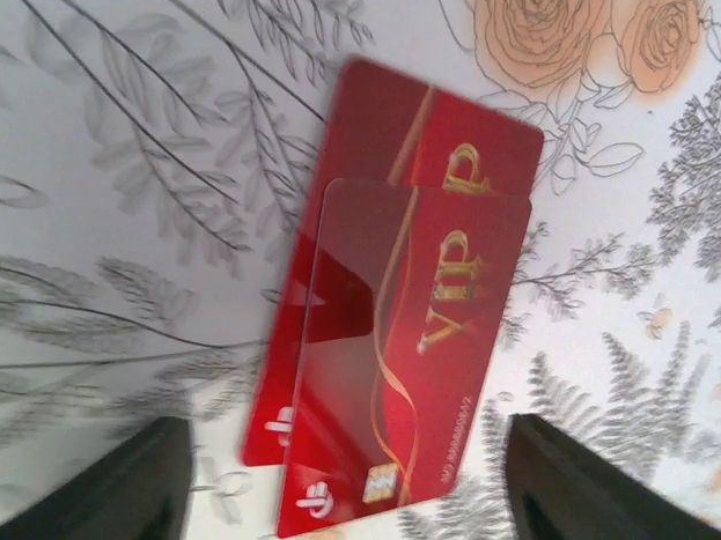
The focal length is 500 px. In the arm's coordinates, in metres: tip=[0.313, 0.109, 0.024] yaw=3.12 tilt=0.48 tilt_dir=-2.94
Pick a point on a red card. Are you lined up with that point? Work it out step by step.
Red card: pixel (425, 242)
Spot straight below the gripper: (318, 397)
Gap right in the image ≈ 0.026 m
Gap up in the image ≈ 0.032 m
Image right, in the arm's axes = (cos(yaw), sin(yaw)) = (cos(3.12), sin(3.12)) = (-1.000, 0.022)
Image up, in the arm's axes = (-sin(yaw), cos(yaw)) = (-0.022, -1.000)
Move = gap right × image right + gap up × image up = 0.026 × (-1.000, 0.022) + 0.032 × (-0.022, -1.000) = (-0.027, -0.031) m
Goal = tip + move = (0.313, 0.109) + (-0.027, -0.031) = (0.286, 0.078) m
Distance to move = √((-0.027)² + (-0.031)²) = 0.041 m
Lined up (within 0.02 m)? 0.041 ≥ 0.02, so no
